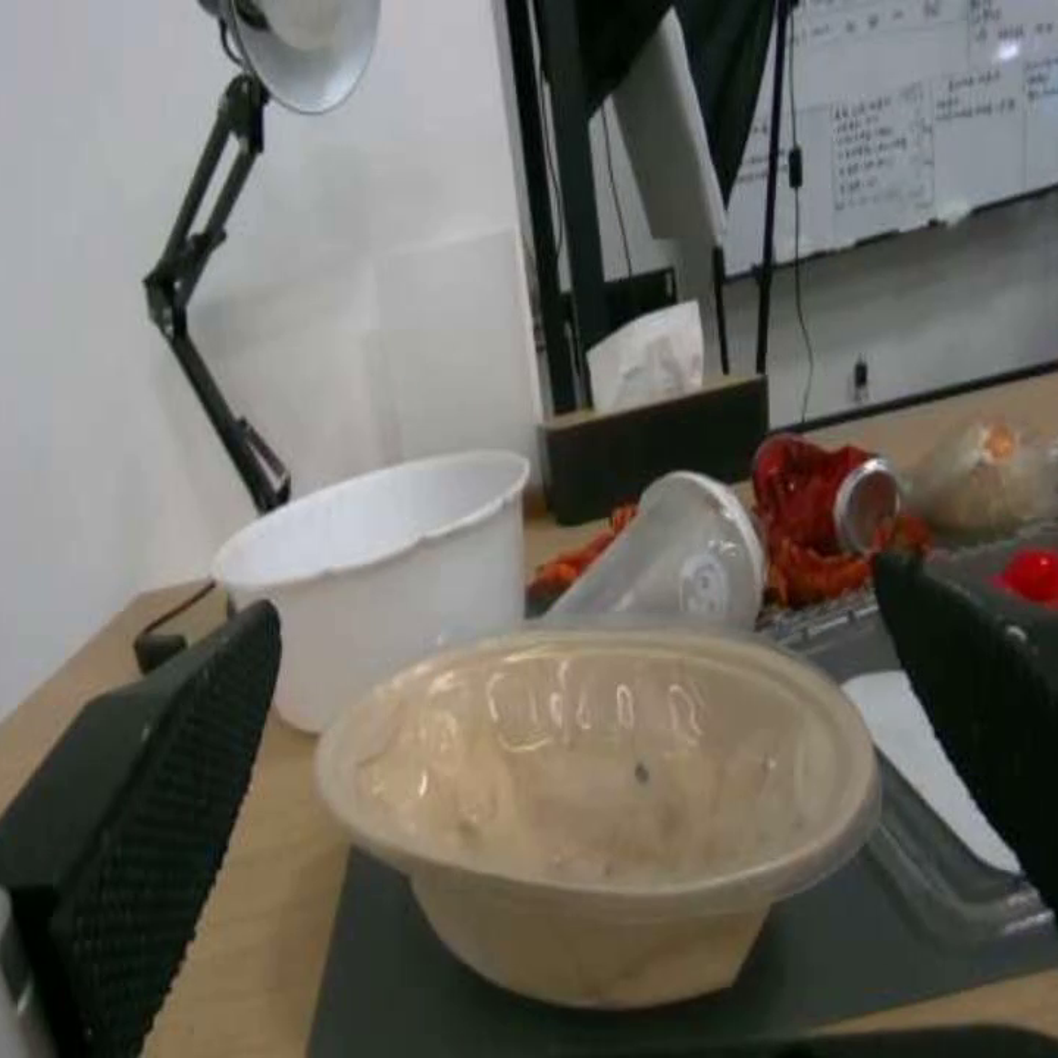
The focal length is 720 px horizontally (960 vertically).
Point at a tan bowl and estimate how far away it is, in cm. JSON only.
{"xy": [601, 794], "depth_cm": 30.3}
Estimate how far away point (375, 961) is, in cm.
28.8
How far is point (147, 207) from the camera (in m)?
0.745
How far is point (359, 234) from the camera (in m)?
0.760
